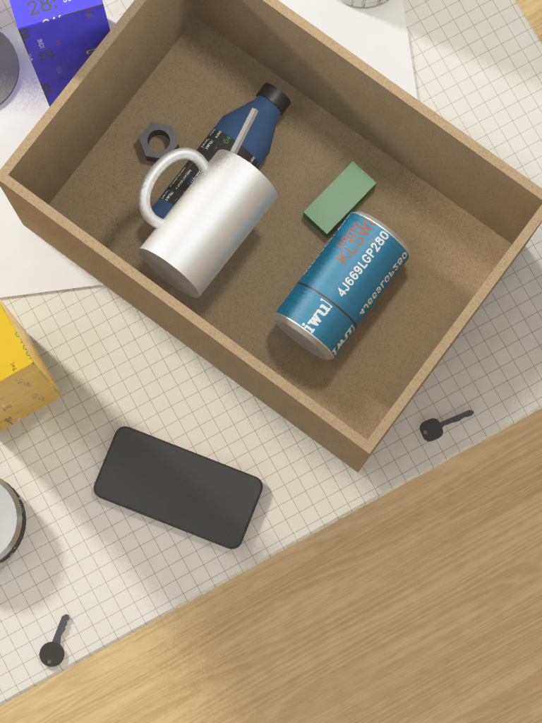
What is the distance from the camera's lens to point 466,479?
7.073ft

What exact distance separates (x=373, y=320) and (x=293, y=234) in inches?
4.23

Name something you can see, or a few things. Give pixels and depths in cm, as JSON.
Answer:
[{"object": "key", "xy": [54, 646], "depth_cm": 151.7}]

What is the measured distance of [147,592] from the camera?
152.8 centimetres

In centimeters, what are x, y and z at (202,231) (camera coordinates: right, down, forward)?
(-5.8, -11.0, 145.5)

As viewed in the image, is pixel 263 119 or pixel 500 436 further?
pixel 500 436

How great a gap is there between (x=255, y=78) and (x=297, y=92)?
0.041 metres

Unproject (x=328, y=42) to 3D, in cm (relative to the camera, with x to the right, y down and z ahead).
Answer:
(4.8, -26.4, 142.7)

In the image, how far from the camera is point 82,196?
62.10 inches

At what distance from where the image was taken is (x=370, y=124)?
153.7 cm

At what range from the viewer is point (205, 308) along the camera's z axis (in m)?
1.562

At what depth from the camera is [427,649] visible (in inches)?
83.60

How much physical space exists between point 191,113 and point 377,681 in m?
0.841

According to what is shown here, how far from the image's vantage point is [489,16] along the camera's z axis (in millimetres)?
1611

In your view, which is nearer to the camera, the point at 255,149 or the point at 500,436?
the point at 255,149

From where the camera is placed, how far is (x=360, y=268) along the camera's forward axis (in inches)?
59.12

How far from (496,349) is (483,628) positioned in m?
0.662

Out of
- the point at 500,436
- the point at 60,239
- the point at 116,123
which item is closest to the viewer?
the point at 60,239
